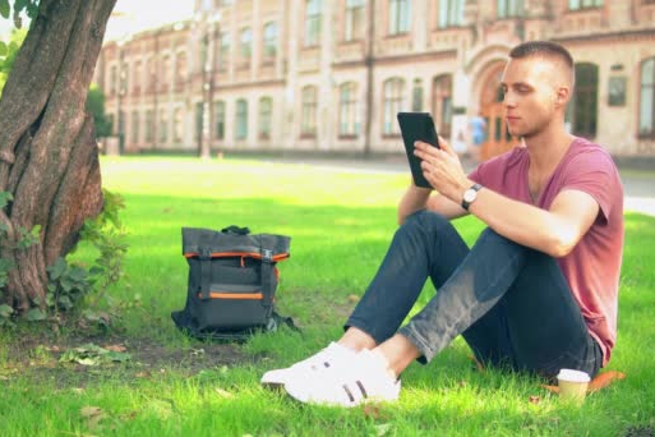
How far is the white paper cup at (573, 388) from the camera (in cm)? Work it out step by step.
Endpoints: (576, 370), (576, 403)
Physical span ≈ 12.1 cm
Span in pixels = 403 − 370 = 33 px
Focal length ≈ 950 px
Distance from the camera = focal length × physical span / span in pixels = 950 × 12.1 / 33 = 348.3 cm
